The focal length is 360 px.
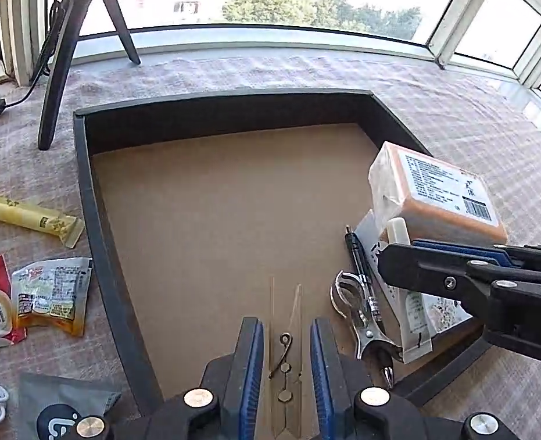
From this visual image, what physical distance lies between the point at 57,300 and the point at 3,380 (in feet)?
0.234

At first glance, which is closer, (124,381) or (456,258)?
(456,258)

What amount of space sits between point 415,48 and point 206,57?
0.558m

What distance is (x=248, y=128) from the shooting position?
38.0 cm

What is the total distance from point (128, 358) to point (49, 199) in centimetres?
17.8

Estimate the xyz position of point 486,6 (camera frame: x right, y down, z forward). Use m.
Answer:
(0.607, -0.625, 0.753)

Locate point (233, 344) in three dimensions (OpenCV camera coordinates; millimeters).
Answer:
(-26, 85, 233)

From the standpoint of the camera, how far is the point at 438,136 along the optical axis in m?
0.515

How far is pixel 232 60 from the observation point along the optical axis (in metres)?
0.488

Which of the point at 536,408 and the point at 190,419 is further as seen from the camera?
the point at 536,408

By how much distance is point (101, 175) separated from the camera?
0.295m

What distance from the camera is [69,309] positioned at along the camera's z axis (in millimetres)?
207

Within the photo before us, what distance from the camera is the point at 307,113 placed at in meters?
0.403

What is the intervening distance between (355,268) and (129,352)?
0.646ft

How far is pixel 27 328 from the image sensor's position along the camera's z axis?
0.197m

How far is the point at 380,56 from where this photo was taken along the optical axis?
0.677 meters

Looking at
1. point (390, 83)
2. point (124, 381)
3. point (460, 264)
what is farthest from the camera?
point (390, 83)

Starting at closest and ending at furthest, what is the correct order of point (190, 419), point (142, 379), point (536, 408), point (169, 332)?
1. point (190, 419)
2. point (142, 379)
3. point (169, 332)
4. point (536, 408)

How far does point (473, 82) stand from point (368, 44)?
38.3 cm

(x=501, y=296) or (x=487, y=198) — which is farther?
(x=487, y=198)

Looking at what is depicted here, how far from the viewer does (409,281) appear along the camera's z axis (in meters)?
0.141

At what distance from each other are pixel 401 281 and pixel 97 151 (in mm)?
288

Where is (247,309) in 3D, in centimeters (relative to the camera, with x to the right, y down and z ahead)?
(-1.7, 6.5, 25.3)
